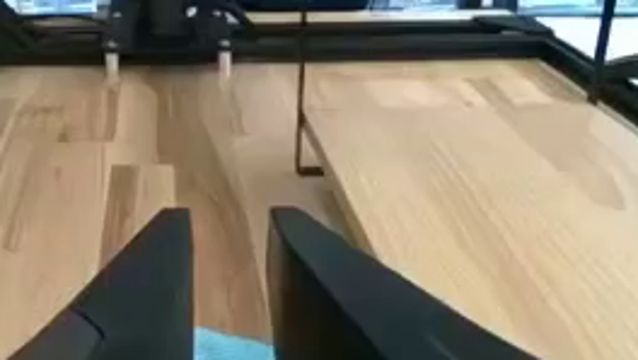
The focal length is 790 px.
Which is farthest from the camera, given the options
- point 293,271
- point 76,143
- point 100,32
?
point 100,32

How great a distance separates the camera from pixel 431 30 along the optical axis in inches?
34.33

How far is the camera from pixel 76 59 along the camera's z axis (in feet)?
2.440

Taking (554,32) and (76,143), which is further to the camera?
(554,32)

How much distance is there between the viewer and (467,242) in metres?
0.407

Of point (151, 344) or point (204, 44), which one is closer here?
point (151, 344)

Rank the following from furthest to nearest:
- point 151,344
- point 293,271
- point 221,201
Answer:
point 221,201 > point 293,271 > point 151,344

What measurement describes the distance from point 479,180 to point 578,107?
162mm

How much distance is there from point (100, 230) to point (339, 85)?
1.066 feet

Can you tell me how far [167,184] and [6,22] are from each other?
320 mm

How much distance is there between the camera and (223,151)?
58.5 centimetres

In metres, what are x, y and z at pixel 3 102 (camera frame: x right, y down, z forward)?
(-0.271, -0.065, 0.639)

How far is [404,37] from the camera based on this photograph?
0.837 m

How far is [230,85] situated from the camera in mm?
711

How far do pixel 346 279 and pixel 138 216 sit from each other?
41.6 cm

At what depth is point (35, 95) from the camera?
66.1cm

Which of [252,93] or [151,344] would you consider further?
[252,93]

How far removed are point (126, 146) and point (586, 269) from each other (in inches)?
12.74

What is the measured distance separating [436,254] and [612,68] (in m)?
0.412

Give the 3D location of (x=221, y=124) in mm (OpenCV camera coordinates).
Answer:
(-80, -45, 628)

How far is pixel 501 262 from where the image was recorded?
39.9cm

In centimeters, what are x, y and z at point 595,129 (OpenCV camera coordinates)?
(17.4, -3.5, 55.1)

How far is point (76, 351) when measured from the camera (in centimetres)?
6.4
